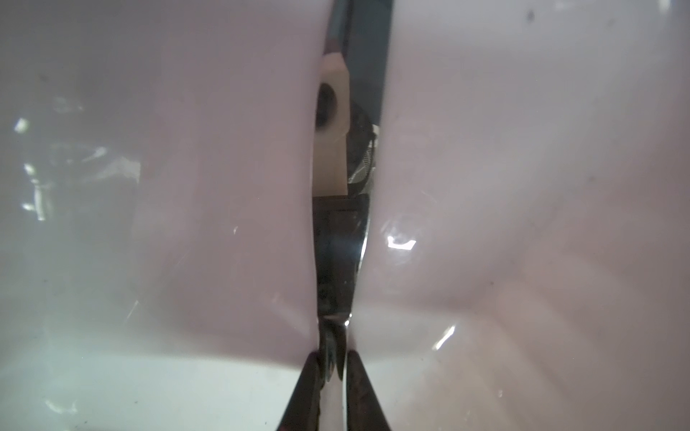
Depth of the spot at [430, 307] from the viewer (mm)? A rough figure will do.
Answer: 85 millimeters.
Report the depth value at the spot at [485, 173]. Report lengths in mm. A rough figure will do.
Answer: 64 millimeters.
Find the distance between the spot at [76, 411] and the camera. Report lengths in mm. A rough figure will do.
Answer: 97 millimeters.
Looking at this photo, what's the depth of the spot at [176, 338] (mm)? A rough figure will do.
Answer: 84 millimeters.
